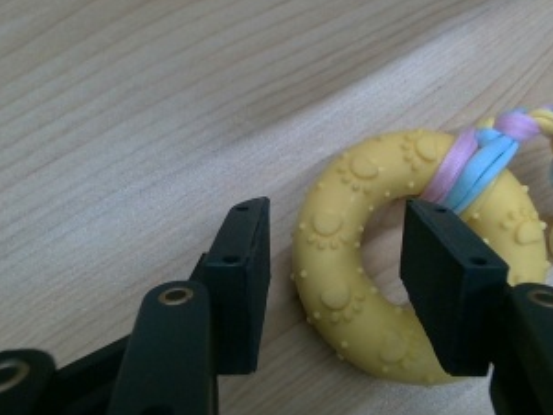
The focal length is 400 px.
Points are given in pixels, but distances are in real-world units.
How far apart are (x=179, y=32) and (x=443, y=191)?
104mm

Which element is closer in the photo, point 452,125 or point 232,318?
point 232,318

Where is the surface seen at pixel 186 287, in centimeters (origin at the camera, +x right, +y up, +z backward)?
(-1.6, -1.4, -7.0)

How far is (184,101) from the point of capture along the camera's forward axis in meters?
0.14

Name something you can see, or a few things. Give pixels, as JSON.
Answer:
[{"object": "yellow ring toy", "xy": [351, 291]}]

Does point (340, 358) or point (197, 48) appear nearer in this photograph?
point (340, 358)

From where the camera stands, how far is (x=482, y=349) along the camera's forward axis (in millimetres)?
69

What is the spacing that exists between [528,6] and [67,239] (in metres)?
0.18

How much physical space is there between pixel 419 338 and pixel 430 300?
0.01m

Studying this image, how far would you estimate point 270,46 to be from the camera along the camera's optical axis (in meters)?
0.14

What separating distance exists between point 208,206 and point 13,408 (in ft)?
0.27

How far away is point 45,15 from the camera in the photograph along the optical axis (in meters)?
0.14

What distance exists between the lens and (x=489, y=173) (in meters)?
0.10

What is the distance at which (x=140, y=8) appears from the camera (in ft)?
0.47

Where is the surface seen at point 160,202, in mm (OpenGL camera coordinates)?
(-36, 1, -128)

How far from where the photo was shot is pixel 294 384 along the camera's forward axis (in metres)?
0.11

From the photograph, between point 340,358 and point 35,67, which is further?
point 35,67

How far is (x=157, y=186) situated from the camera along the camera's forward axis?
12.9 centimetres
